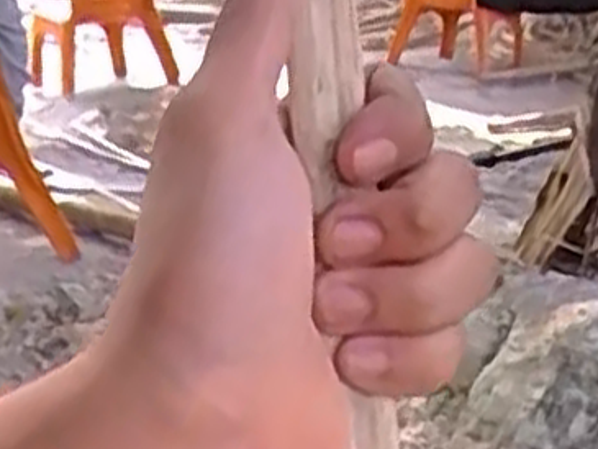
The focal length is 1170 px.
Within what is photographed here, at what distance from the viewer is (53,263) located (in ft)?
6.197

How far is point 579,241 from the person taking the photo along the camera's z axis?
1380 mm

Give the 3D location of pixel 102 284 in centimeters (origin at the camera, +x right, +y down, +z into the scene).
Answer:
(-29.5, 9.0, 174.6)

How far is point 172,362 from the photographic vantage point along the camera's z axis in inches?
8.93

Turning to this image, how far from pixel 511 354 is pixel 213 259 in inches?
38.46

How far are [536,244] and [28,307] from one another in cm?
75.0

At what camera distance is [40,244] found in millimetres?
1979

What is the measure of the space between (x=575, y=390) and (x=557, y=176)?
422mm

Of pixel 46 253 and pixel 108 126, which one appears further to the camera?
pixel 108 126

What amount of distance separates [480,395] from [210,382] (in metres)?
0.965

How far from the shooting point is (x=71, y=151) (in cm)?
272.2

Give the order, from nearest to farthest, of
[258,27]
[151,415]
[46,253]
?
[151,415]
[258,27]
[46,253]

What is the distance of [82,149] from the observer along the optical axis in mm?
2702

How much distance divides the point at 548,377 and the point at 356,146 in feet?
2.839

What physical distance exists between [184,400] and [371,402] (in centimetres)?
6.6

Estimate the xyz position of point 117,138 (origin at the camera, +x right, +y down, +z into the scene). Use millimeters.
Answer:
(-431, -204, 2770)

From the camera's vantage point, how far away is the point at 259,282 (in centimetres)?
23.2

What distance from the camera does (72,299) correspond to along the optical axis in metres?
1.710

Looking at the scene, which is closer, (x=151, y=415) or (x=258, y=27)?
(x=151, y=415)

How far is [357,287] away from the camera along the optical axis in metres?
0.268

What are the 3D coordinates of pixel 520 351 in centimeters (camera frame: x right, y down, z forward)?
(22.1, 12.7, 117.0)

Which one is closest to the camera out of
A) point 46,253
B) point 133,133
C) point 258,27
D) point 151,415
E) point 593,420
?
point 151,415

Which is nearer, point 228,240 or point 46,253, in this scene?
point 228,240
